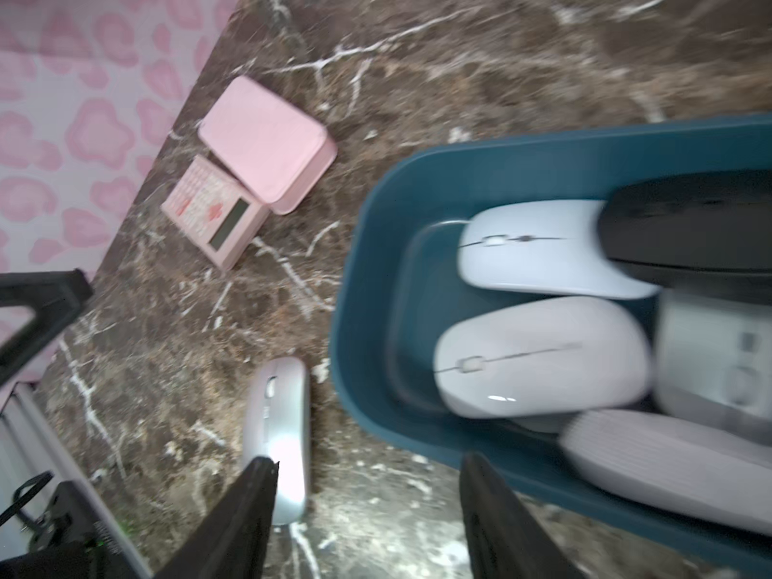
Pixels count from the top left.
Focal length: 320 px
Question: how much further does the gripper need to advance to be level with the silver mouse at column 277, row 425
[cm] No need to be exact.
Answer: 11 centimeters.

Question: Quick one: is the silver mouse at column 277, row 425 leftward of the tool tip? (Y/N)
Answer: Y.

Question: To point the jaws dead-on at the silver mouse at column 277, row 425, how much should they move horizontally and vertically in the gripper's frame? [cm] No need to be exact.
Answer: Left: 6 centimeters; down: 10 centimeters.

